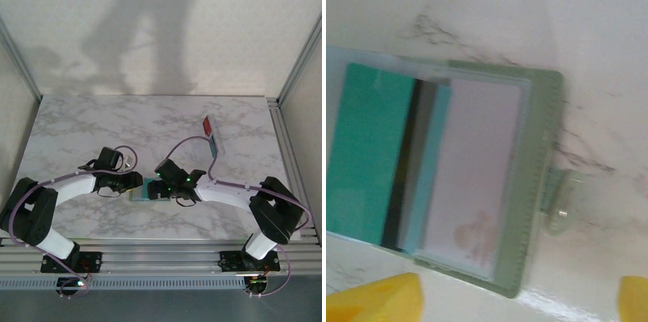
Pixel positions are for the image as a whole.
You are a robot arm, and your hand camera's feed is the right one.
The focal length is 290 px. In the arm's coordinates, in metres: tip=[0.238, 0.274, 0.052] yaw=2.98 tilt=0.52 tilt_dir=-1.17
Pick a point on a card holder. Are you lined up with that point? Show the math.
Card holder: at (537, 184)
Going straight down, the gripper lands at: (547, 257)
Offset right in the picture ≈ -0.003 m
Offset up in the picture ≈ 0.034 m
Picture right, in the arm's axes = (cos(yaw), sin(yaw)) = (cos(2.98), sin(2.98)) = (-0.987, 0.161)
Picture up, in the arm's axes = (-sin(yaw), cos(yaw)) = (-0.161, -0.987)
Move = offset right * picture right + offset up * picture up = -0.003 * (-0.987, 0.161) + 0.034 * (-0.161, -0.987) = (-0.003, -0.034) m
New position = tip + move = (0.238, 0.274) + (-0.003, -0.034) = (0.235, 0.240) m
Length of the move = sqrt((-0.003)^2 + (-0.034)^2) = 0.034 m
Lined up (within 0.02 m)? 0.034 >= 0.02, so no
